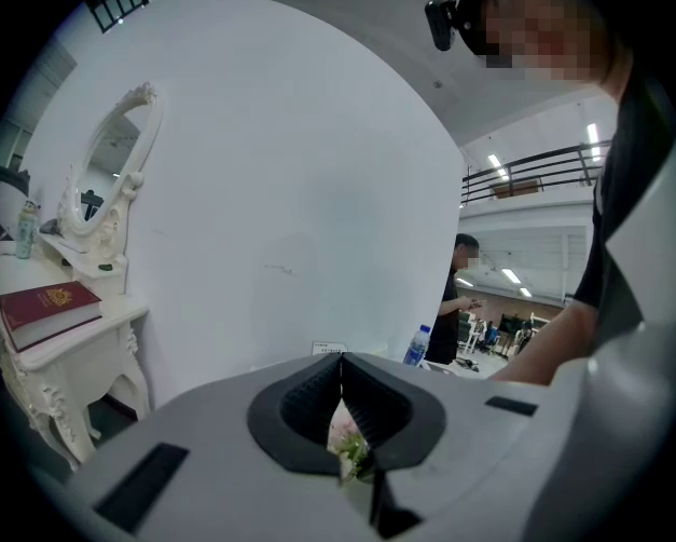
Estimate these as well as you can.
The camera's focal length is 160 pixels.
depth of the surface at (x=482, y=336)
4079 millimetres
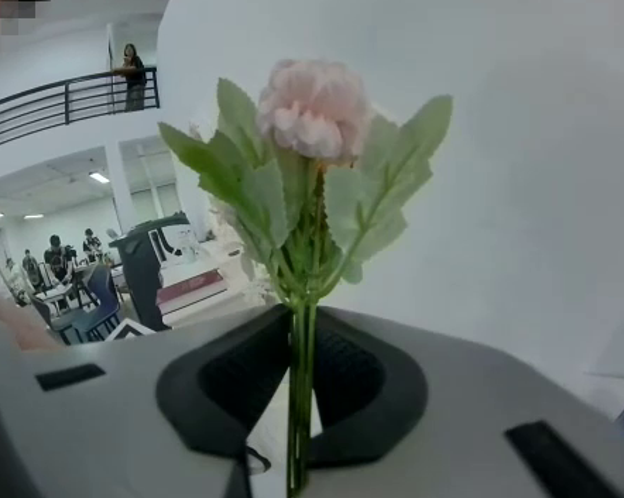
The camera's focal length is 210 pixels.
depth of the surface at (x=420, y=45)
198 millimetres
